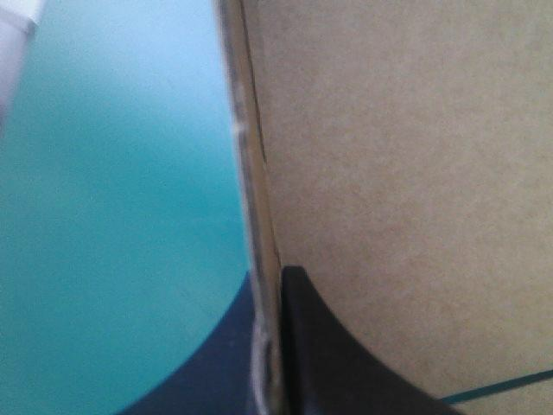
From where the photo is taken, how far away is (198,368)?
0.07m

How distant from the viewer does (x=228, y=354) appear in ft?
0.25

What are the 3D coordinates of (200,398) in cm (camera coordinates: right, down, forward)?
(-1.0, 3.0, 6.1)

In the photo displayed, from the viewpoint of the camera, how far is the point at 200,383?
0.217ft

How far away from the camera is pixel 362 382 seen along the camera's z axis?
66 millimetres

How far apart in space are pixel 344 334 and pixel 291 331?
0.45 inches

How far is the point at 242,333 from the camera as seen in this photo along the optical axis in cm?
8.3

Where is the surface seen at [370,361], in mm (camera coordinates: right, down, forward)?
(16, 30, 73)

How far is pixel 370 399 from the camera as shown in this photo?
61 millimetres

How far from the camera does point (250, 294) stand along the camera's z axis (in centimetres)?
9.8

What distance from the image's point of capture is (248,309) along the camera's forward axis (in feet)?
0.30

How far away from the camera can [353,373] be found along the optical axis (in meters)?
0.07

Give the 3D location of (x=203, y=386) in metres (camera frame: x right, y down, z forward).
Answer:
(-0.011, 0.030, 0.065)
